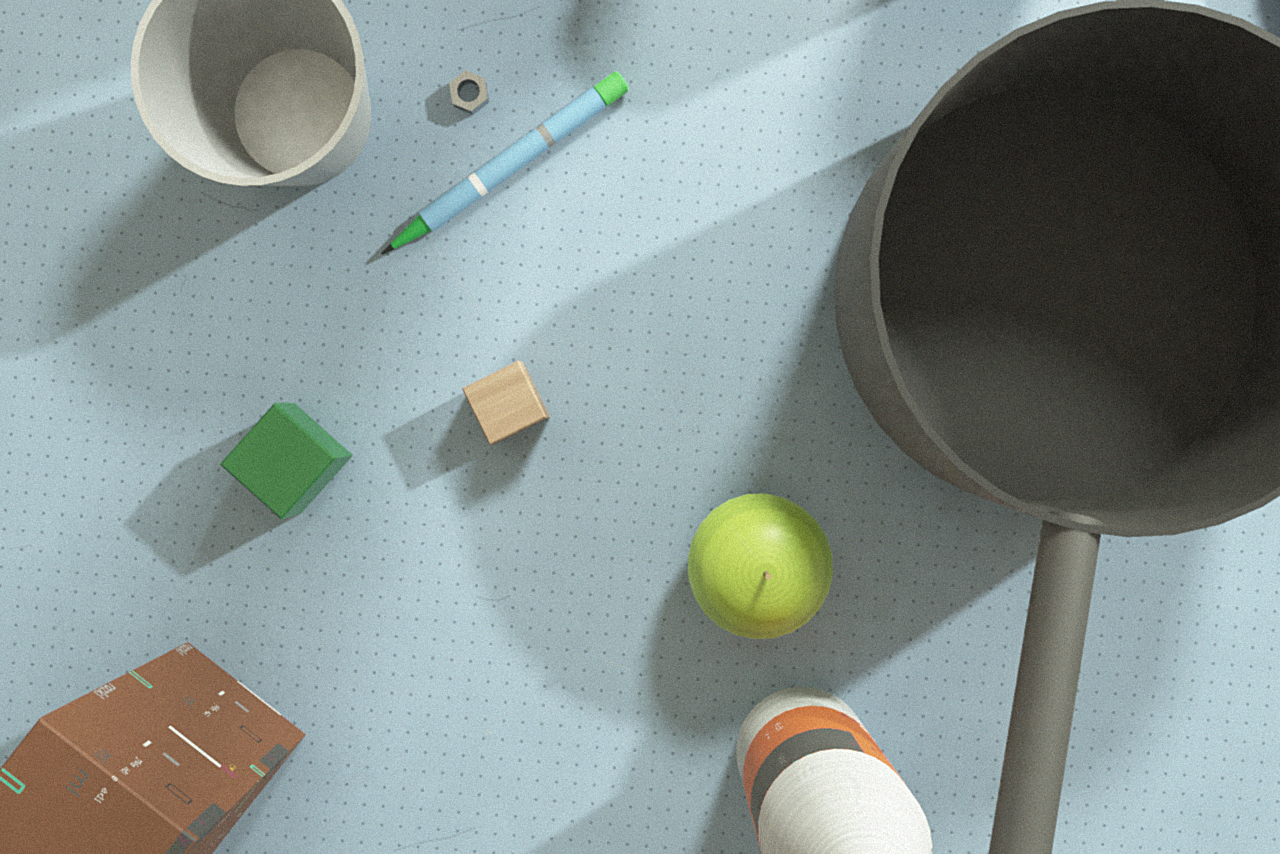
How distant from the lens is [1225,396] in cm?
61.7

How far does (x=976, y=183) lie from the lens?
61.6cm

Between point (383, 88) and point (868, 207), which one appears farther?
point (383, 88)

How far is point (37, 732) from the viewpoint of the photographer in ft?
1.53

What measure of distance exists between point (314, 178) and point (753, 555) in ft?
0.81

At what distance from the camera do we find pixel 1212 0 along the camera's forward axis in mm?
619

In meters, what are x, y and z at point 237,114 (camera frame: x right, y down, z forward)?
(-0.182, -0.141, 0.615)

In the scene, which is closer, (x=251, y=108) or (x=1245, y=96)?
(x=1245, y=96)

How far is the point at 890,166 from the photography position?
0.51 metres

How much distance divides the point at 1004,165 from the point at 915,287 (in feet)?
0.22

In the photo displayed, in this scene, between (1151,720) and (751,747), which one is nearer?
(751,747)

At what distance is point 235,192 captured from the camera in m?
0.62

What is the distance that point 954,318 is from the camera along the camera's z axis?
0.62 m

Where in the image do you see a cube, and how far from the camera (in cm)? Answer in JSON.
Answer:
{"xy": [286, 459], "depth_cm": 58.6}

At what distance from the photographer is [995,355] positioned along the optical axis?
2.024 ft

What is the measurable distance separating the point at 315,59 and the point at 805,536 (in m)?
0.31

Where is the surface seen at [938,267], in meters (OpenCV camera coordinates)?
(0.135, -0.072, 0.616)

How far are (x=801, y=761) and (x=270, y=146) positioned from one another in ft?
1.17
